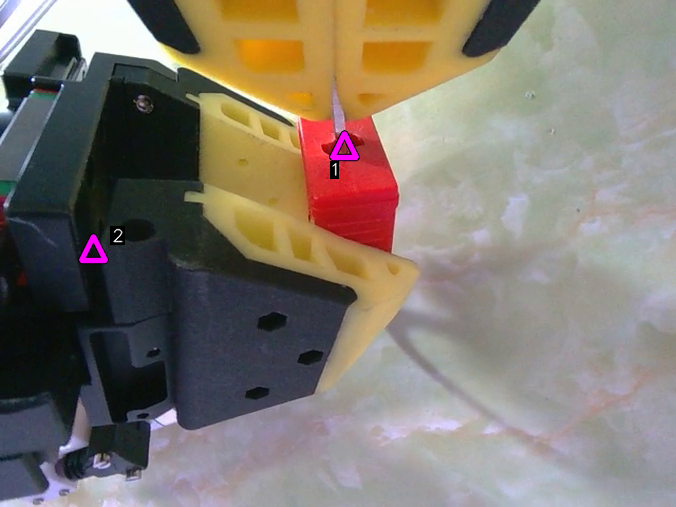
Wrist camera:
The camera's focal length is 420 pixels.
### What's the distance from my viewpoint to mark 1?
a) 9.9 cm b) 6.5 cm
a

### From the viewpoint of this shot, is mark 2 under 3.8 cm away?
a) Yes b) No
b

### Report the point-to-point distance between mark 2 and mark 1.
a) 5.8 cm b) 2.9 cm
a

